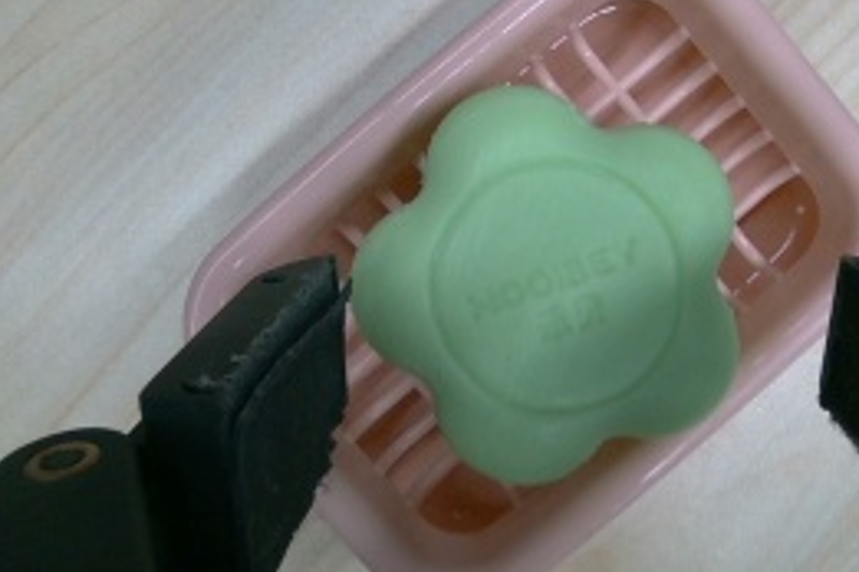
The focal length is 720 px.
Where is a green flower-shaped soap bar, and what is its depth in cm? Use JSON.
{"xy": [541, 297], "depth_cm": 10.8}
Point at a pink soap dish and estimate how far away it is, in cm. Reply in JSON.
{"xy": [636, 31], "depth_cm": 14.9}
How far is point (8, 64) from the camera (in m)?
0.15
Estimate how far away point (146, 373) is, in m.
0.16
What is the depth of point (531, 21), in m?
0.13
